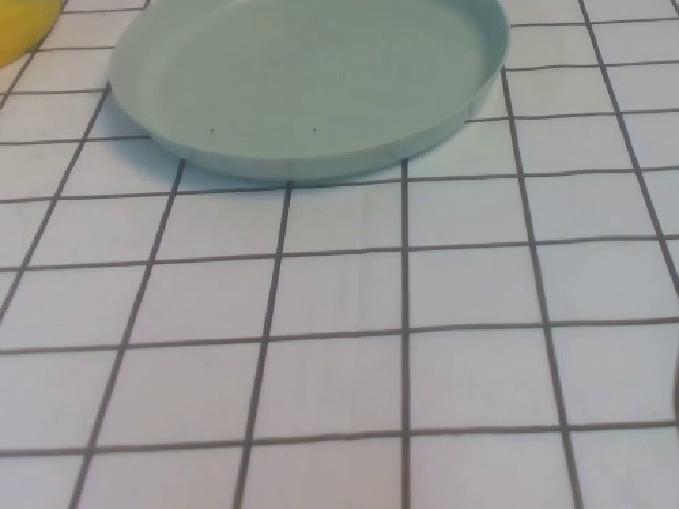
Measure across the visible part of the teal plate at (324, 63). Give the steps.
Physical size ~ 19.0 cm
Edges: (110, 82), (505, 49)
Apparent size = sqrt((505 - 110)**2 + (82 - 49)**2) = 396 px
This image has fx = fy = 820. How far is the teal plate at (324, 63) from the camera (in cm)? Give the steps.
Distance from the camera = focal length * physical size / apparent size = 820 * 19.0 / 396 = 39.3 cm
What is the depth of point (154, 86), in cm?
40.9
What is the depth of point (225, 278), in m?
0.321
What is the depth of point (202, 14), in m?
0.450
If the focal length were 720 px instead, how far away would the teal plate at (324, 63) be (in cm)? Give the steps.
Distance from the camera = focal length * physical size / apparent size = 720 * 19.0 / 396 = 34.5 cm
